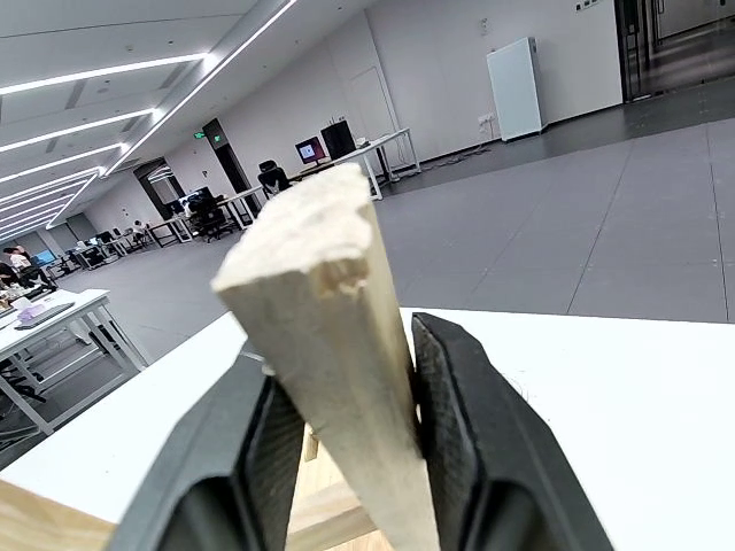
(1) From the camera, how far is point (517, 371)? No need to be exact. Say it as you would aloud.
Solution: three hundred forty-two millimetres
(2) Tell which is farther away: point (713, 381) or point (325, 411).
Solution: point (713, 381)
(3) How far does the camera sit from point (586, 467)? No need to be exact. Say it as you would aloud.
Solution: two hundred forty-five millimetres
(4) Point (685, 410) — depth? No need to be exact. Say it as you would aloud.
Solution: two hundred fifty-two millimetres
